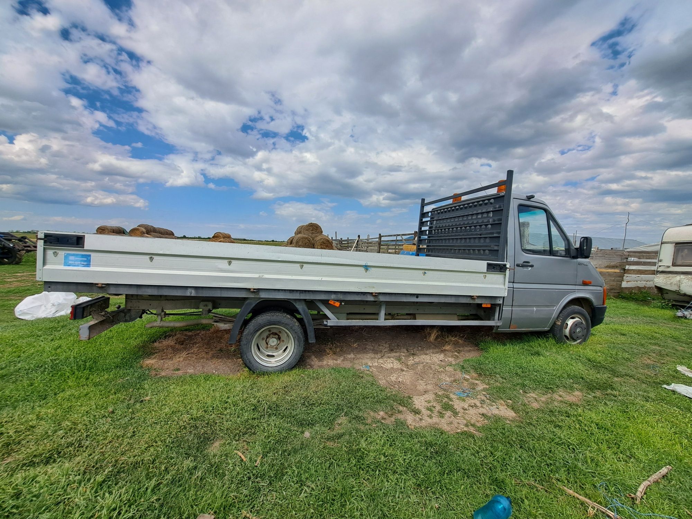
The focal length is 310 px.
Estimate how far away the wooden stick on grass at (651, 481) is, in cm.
223.0
